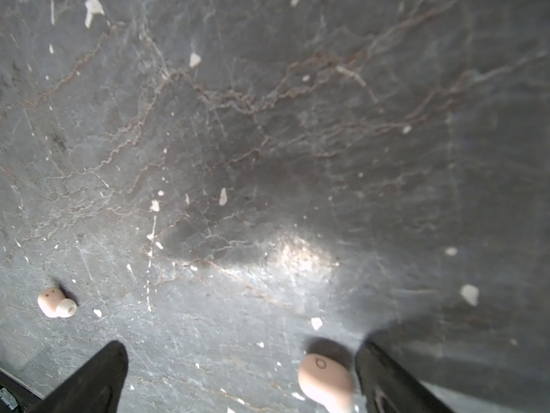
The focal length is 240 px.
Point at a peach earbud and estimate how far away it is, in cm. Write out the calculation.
Location: (325, 380)
Opposite edges: (315, 401), (342, 366)
Size in pixels = √((342 − 315)² + (401 − 366)²) = 44 px
Actual size ≈ 1.7 cm
Distance from the camera = focal length × actual size / size in pixels = 240 × 1.7 / 44 = 9.3 cm
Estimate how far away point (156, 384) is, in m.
0.178
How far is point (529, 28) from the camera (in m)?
0.051
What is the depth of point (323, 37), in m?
0.065
